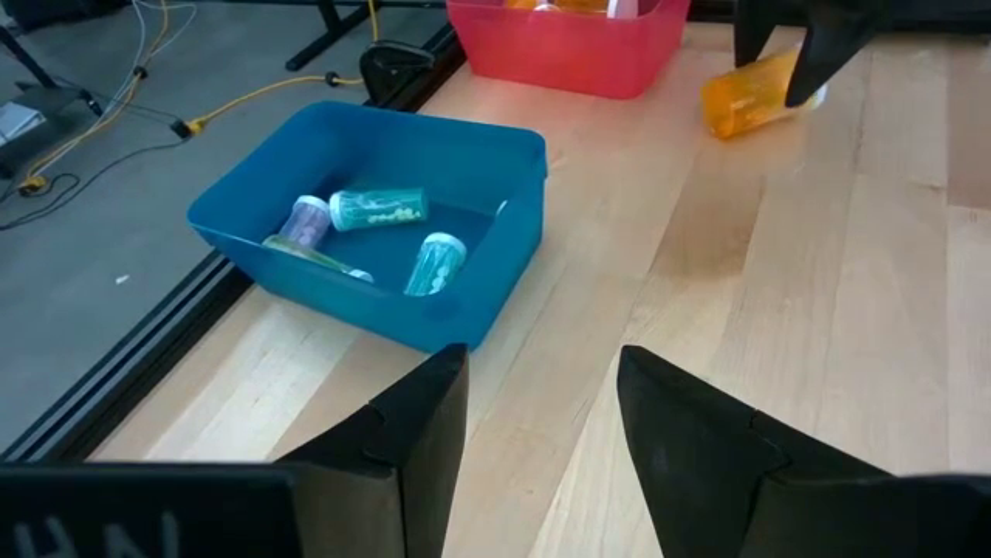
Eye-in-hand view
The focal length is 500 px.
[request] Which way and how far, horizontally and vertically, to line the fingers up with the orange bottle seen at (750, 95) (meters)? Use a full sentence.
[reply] Lining up the fingers on the orange bottle seen at (750, 95) means moving them 0.158 meters right and 0.060 meters up.
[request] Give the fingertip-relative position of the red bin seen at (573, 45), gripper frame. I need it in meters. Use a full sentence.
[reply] Using the gripper's own axes, the move from the fingertips to the red bin seen at (573, 45) is 0.047 meters right, 0.098 meters up and 0.342 meters forward.
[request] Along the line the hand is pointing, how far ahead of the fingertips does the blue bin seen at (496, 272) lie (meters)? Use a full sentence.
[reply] The gripper's remaining advance to be level with the blue bin seen at (496, 272) is 0.154 meters.
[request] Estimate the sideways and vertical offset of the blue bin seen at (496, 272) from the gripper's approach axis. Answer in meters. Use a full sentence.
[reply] To line the gripper up with the blue bin seen at (496, 272) in its own frame, it should move 0.013 meters left and 0.029 meters down.
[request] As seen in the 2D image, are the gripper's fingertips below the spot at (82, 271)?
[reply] Yes.
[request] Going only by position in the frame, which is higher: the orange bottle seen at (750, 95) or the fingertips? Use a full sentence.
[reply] The orange bottle seen at (750, 95) is higher in the frame.
